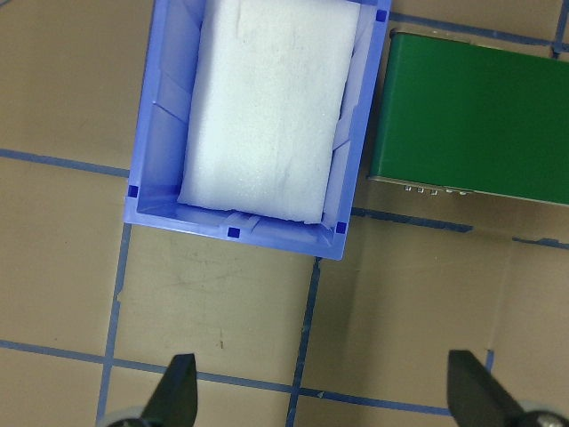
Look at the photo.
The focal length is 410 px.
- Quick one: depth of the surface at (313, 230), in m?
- 0.454 metres.
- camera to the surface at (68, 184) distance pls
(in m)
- 0.505 metres.
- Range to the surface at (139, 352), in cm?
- 52.1 centimetres.
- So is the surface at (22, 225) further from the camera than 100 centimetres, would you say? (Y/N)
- N.
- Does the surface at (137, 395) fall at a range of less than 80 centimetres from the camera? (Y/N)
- Y.
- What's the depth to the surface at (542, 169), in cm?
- 43.8 centimetres.
